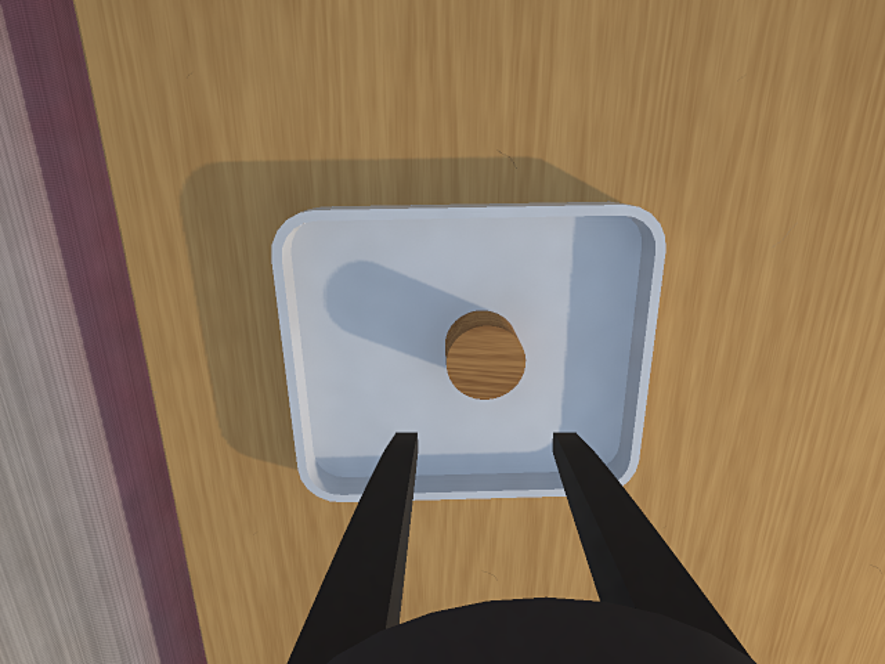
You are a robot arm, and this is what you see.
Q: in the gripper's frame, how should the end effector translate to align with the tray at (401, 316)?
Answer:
3.6 cm to the left and 1.4 cm up.
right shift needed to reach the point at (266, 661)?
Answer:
Nope.
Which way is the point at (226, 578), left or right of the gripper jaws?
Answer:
Left.
